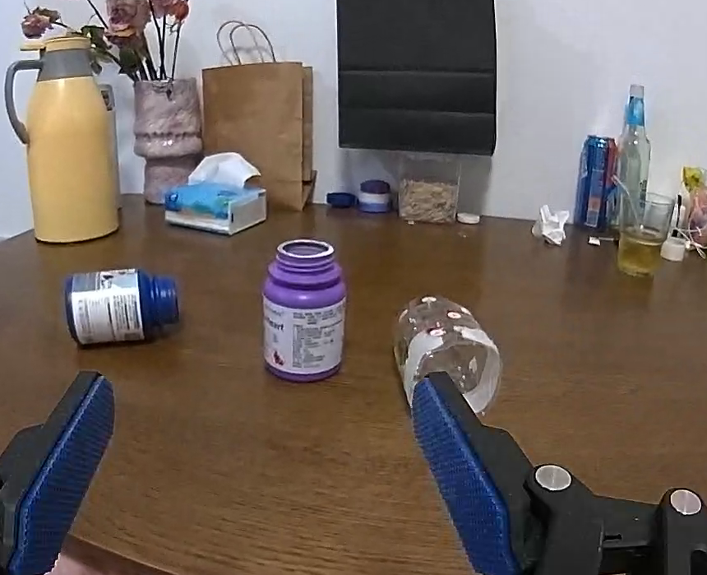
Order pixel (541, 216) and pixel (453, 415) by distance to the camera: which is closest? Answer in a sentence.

Pixel (453, 415) is in front.

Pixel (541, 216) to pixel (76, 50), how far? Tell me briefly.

75.0 centimetres

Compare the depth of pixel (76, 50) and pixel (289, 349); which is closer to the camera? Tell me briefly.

Going with pixel (289, 349).

